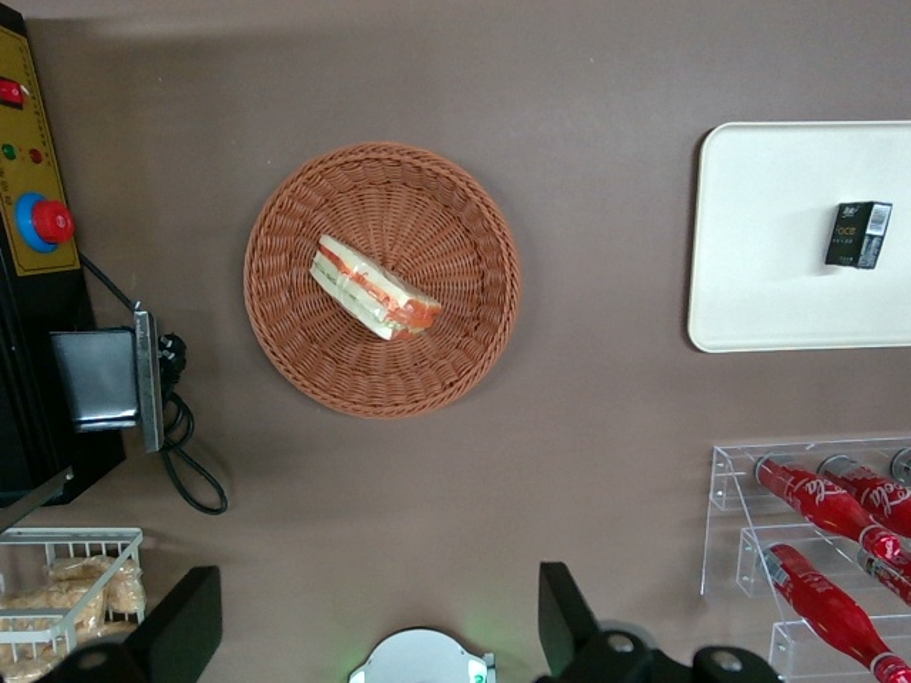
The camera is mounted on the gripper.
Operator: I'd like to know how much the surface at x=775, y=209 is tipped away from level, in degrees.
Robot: 0
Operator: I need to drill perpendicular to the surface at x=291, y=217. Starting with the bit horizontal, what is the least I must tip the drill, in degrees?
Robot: 36
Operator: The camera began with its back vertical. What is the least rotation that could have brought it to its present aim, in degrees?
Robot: 77
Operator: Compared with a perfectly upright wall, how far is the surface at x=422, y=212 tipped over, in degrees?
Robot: 89
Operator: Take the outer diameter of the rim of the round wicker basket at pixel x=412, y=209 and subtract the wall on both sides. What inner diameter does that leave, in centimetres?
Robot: 27.4
